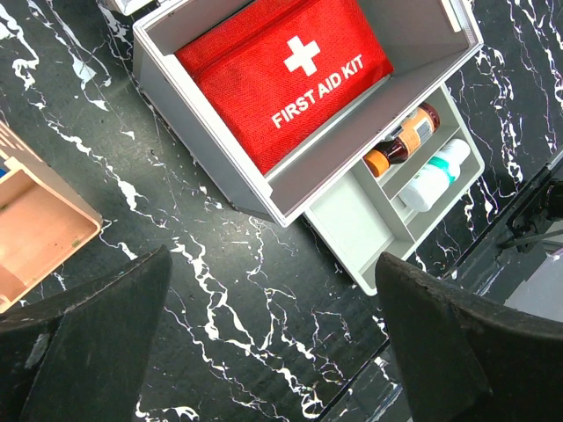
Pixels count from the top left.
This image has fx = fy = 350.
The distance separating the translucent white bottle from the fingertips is 32 centimetres.
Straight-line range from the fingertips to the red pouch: 23 centimetres.
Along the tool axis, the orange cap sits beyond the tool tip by 20 centimetres.
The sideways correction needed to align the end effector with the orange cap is 11 centimetres to the right.
